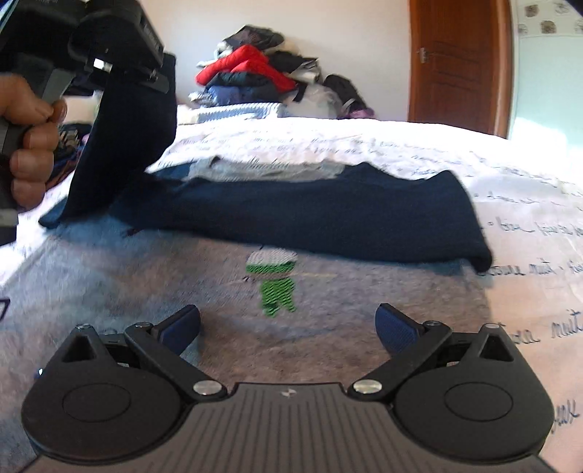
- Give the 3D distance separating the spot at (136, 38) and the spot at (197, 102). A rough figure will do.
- 180 cm
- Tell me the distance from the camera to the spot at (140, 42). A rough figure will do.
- 12 cm
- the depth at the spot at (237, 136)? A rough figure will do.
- 53 cm
